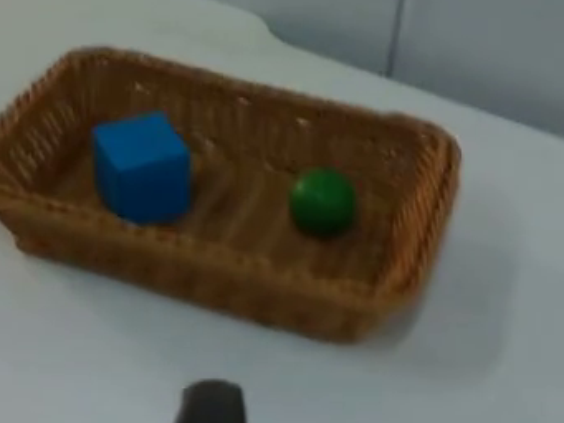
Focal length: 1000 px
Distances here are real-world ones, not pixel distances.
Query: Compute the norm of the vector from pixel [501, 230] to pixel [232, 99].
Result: 204 mm
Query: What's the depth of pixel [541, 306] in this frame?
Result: 644 mm
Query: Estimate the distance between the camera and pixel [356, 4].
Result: 847 mm
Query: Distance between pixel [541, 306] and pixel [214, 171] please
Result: 232 mm
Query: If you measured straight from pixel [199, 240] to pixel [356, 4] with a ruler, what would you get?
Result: 301 mm
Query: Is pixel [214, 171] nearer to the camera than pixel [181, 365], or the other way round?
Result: pixel [181, 365]
